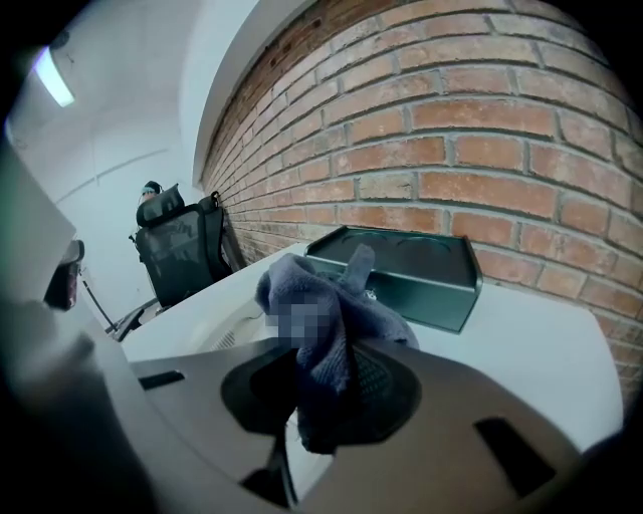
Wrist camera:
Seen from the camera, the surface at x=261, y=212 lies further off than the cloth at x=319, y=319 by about 594mm.
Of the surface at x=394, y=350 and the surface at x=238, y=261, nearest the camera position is the surface at x=394, y=350.
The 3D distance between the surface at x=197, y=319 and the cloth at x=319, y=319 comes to 311mm.
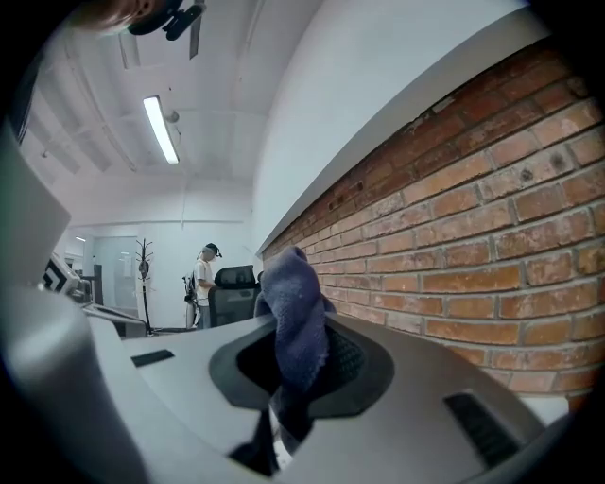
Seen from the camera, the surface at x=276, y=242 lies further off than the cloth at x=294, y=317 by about 1553mm.
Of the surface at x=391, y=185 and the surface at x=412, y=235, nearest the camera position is the surface at x=412, y=235.
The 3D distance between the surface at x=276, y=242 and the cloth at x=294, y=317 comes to 1589mm.
